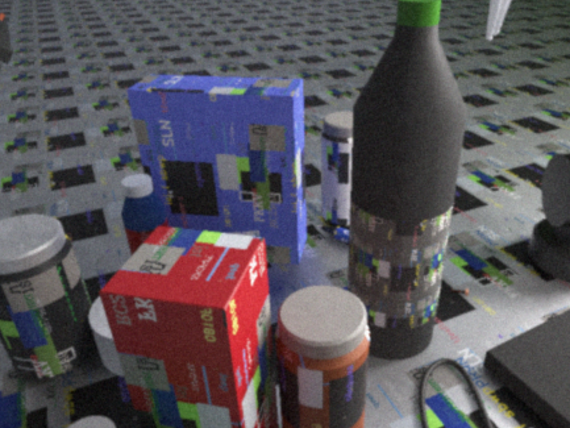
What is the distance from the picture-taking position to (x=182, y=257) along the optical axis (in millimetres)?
294

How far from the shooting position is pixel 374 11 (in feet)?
7.037

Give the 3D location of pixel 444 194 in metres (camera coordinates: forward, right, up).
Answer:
(0.389, 0.125, 0.016)

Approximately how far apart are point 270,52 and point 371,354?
4.124 feet

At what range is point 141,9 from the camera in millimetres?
2298

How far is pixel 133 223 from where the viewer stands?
1.802 feet

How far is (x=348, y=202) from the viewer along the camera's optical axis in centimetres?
65.7

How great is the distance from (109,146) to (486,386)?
77.0 cm

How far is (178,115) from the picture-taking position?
54.0 centimetres

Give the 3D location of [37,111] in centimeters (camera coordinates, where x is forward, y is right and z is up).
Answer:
(113.9, -53.7, 22.3)

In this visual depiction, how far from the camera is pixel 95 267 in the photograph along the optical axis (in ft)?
2.048

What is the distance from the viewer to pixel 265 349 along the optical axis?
0.336m

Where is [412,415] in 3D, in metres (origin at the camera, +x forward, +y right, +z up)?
(0.418, 0.109, -0.171)

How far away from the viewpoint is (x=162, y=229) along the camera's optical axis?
32.1cm
